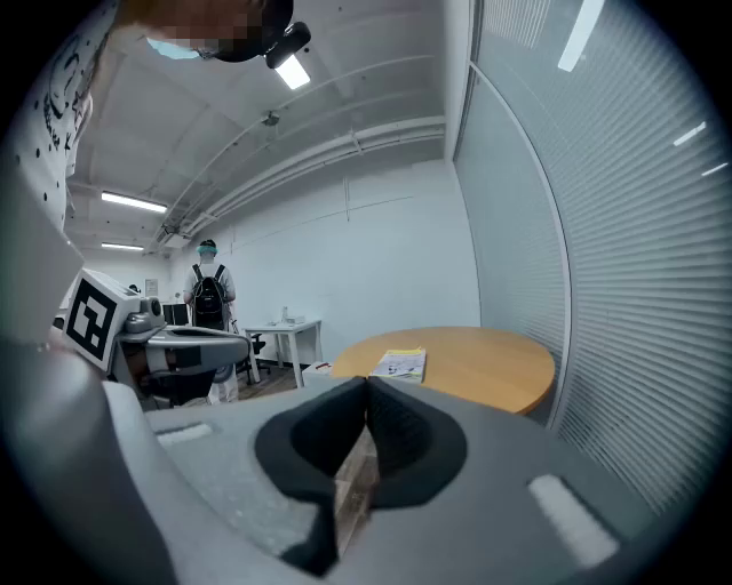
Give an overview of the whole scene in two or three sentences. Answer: A gripper with black fingertips points into a bright indoor room with white walls and ceiling lights. A wooden table with a printed booklet or magazine on it stands ahead, and a white table is farther back near a person with a backpack. Part of another person wearing a face mask is visible at the upper left, and a glass partition with horizontal stripes runs along the right.
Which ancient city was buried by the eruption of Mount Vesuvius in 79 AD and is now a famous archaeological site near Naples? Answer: The city was Pompeii.
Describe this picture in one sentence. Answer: A fisheye view from a gripper shows a white-walled room with a rounded wooden table, a person wearing a backpack, and a blind-like striped partition on the right.
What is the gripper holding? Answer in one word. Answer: Nothing
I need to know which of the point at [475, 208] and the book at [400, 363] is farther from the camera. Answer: point at [475, 208]
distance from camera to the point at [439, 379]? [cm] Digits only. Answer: 52
